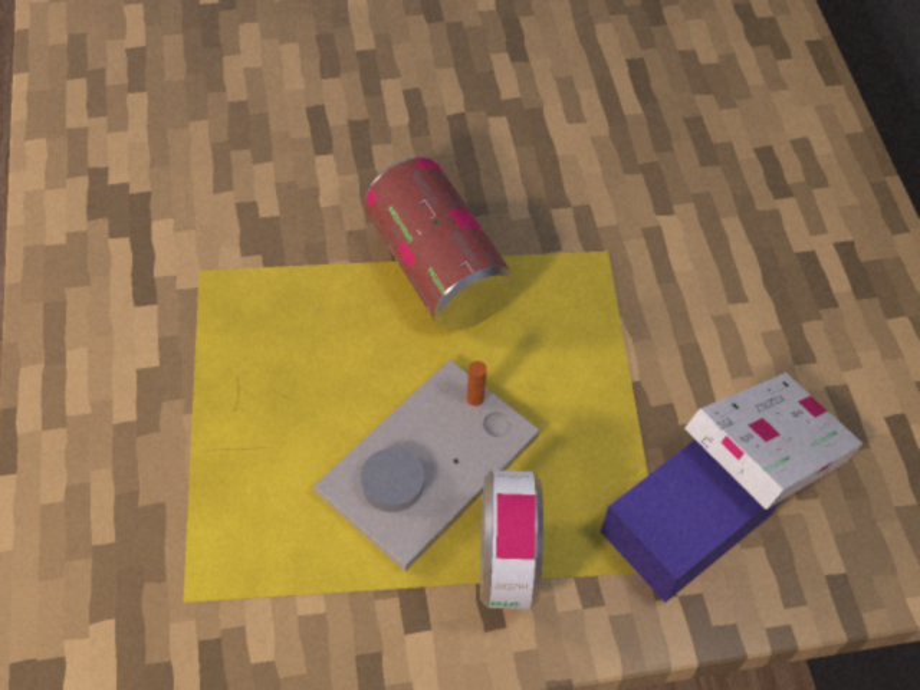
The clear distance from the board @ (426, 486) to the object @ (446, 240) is 2.3 cm.
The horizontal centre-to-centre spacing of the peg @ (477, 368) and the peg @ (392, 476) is 8.7 cm.
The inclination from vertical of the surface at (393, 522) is 90°.
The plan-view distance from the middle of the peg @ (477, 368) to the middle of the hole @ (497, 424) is 2.5 cm.
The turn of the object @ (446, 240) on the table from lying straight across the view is 62°.
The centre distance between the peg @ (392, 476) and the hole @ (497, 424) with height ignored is 8.5 cm.
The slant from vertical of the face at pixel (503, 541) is 65°.
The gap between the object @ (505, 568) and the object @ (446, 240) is 13.3 cm.
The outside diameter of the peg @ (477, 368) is 1.3 cm.
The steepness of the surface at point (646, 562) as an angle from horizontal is 90°.
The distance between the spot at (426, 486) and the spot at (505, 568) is 11.3 cm.
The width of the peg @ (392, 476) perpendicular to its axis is 4.2 cm.
